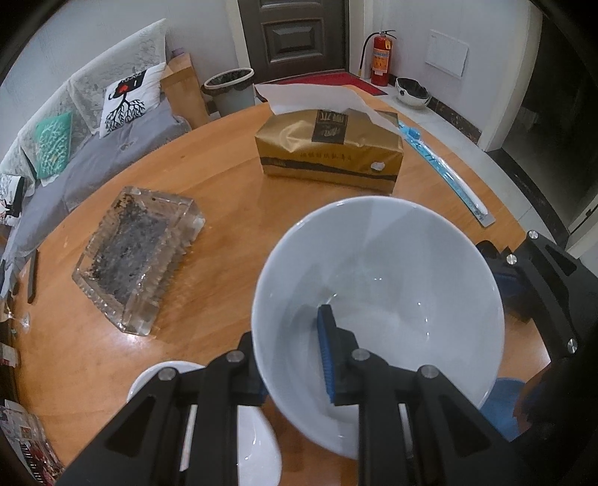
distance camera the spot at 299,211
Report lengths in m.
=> 0.245 m.
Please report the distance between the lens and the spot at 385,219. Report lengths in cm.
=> 11.7 cm.
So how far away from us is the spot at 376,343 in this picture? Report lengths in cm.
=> 12.7 cm.
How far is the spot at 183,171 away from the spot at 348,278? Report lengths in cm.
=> 29.8 cm.
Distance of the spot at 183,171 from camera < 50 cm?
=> Yes.
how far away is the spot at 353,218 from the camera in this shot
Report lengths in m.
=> 0.115 m.
